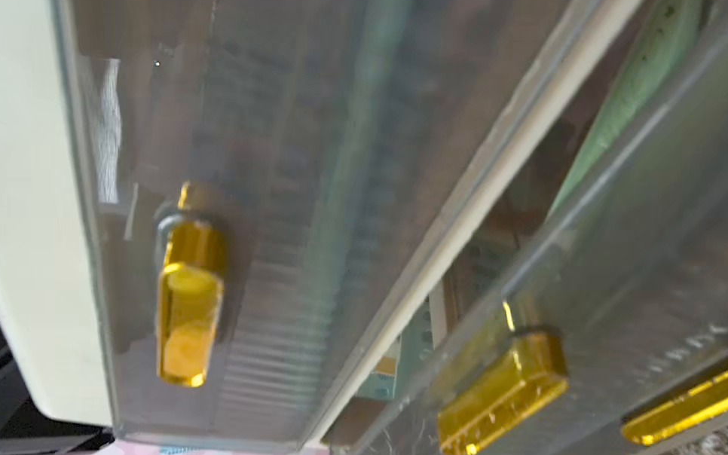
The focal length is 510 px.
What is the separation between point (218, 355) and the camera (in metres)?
0.136

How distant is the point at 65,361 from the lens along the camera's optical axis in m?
0.142

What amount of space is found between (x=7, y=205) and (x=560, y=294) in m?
0.112

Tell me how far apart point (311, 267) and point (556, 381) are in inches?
2.38

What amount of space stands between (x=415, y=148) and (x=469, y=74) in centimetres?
1.5

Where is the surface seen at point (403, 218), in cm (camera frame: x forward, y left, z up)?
(9.9, -0.8, 0.1)

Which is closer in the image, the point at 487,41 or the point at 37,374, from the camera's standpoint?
the point at 487,41

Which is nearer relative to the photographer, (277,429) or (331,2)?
(331,2)

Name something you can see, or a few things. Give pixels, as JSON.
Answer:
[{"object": "mint green knife", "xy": [654, 59]}]

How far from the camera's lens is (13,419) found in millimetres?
189

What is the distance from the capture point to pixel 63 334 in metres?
0.133

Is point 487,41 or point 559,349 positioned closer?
point 487,41

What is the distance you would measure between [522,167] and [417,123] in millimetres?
26

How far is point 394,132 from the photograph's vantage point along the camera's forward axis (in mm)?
86

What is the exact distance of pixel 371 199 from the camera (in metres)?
0.096

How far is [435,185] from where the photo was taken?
93mm

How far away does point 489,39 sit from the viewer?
75mm

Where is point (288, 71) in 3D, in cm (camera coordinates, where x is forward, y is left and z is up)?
(8.0, 1.1, 2.1)
